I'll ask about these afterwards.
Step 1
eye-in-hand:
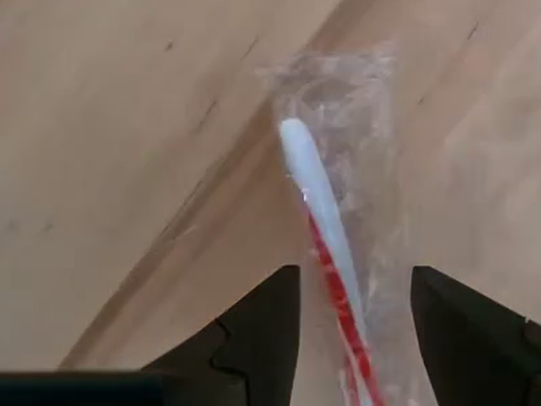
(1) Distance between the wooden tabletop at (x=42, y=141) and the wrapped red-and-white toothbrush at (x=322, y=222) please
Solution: 73 mm
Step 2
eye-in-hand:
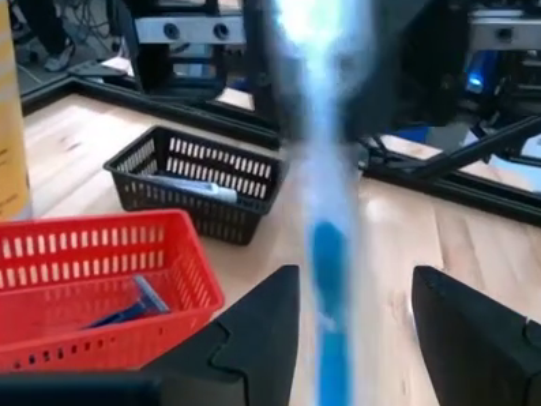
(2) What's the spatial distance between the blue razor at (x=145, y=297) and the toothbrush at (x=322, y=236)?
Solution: 268 mm
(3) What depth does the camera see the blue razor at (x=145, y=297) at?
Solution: 341 mm
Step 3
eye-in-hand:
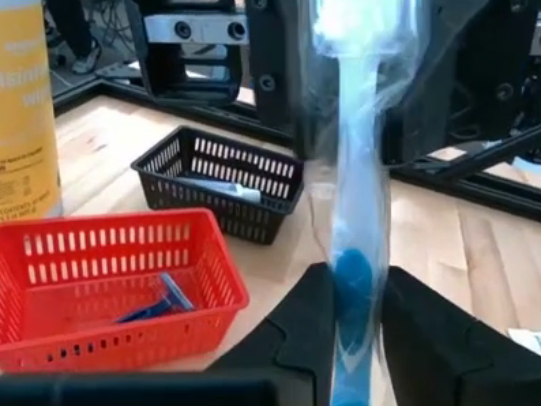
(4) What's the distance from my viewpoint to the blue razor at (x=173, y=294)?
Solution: 343 mm
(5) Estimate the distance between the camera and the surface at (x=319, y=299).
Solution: 84 mm
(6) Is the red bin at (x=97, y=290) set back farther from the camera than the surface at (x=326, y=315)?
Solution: Yes
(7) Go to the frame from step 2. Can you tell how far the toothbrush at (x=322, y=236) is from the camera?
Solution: 102 mm
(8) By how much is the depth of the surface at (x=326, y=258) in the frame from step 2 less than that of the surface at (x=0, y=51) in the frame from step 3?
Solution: 206 mm
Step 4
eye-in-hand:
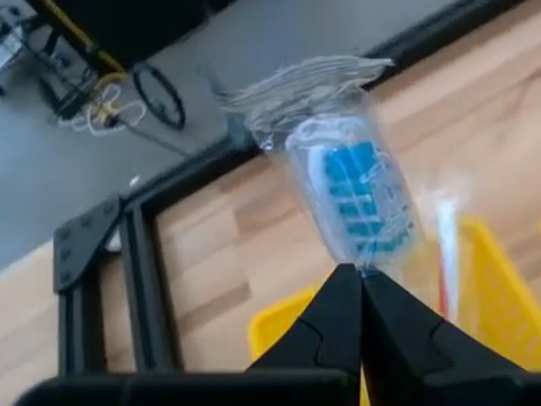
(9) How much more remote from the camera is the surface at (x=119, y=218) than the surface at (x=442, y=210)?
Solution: 164 mm
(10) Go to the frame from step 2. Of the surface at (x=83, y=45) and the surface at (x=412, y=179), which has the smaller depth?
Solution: The surface at (x=412, y=179)
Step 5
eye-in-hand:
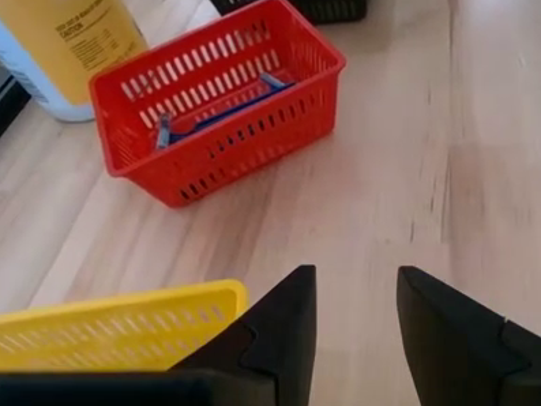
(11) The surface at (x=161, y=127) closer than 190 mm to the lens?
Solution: No
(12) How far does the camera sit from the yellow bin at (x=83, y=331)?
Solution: 214 mm
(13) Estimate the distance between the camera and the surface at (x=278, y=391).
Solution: 62 mm
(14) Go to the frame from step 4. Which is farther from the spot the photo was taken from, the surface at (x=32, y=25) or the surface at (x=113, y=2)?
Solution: The surface at (x=32, y=25)
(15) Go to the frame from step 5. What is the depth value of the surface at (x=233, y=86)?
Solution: 360 mm
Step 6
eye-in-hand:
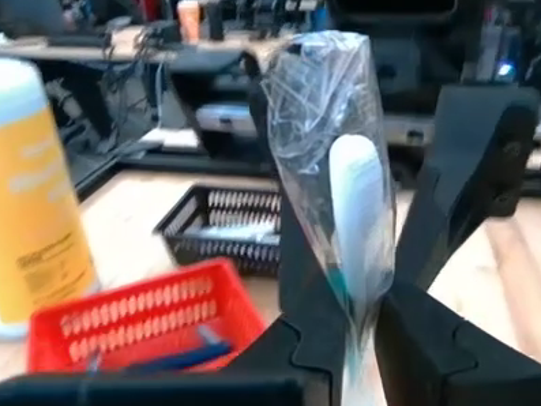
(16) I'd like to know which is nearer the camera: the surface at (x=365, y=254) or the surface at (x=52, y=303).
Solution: The surface at (x=365, y=254)
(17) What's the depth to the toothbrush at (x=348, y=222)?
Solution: 85 mm
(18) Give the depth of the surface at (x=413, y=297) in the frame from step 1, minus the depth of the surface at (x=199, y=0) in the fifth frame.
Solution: -388 mm
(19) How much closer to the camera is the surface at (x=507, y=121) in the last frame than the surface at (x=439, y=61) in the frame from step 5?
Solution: 195 mm
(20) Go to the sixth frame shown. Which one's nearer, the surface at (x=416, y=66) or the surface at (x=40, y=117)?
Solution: The surface at (x=416, y=66)
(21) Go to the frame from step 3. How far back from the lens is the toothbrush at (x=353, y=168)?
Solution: 95 mm
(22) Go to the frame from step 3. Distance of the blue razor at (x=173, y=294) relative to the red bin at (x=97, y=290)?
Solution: 62 mm
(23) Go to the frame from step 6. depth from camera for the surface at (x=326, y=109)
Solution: 91 mm
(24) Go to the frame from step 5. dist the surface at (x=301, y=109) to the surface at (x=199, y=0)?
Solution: 280 mm
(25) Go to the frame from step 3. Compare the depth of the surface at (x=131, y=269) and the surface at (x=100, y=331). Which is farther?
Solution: The surface at (x=131, y=269)
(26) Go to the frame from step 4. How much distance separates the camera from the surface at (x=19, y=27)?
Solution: 2719 mm
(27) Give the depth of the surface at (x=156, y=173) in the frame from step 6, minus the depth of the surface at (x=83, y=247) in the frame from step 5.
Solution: 391 mm
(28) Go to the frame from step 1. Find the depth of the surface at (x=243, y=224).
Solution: 119 mm
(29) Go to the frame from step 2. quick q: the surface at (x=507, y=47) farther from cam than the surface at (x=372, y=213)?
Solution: No
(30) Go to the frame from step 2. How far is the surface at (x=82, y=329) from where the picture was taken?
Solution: 325 mm
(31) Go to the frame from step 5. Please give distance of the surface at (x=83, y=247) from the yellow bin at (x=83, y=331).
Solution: 107 mm
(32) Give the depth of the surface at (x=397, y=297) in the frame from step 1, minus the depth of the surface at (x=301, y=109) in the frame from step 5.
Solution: -158 mm
